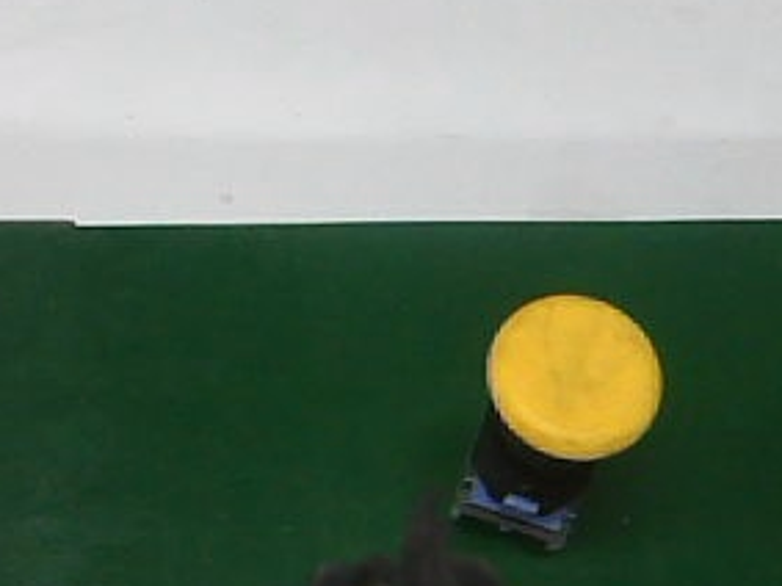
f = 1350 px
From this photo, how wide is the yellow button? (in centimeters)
3.8
